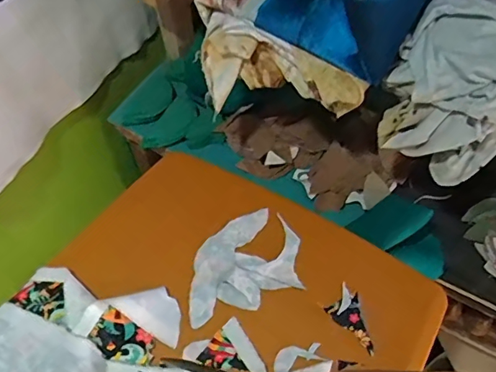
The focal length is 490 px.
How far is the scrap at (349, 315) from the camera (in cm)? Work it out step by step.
Edges: (324, 308), (373, 353)
Actual size ≈ 8.5 cm
Apparent size = √((373 - 324)² + (353 - 308)²) = 67 px
Distance = focal length × actual size / apparent size = 490 × 8.5 / 67 = 62.2 cm
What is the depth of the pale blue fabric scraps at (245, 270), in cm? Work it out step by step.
Edges: (191, 282), (300, 245)
Actual size ≈ 15.4 cm
Apparent size = √((300 - 191)² + (282 - 245)²) = 115 px
Distance = focal length × actual size / apparent size = 490 × 15.4 / 115 = 65.6 cm
